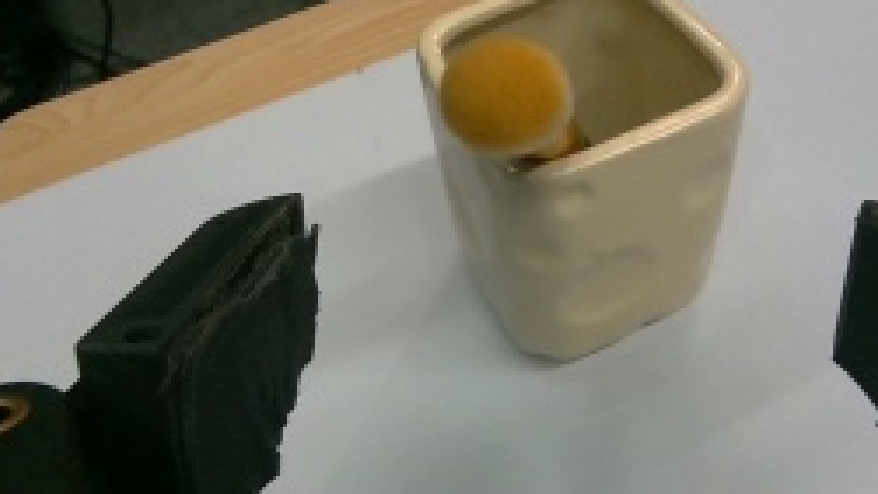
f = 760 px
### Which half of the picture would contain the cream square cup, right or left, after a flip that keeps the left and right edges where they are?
right

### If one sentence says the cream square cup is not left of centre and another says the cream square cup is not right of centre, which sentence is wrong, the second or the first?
the second

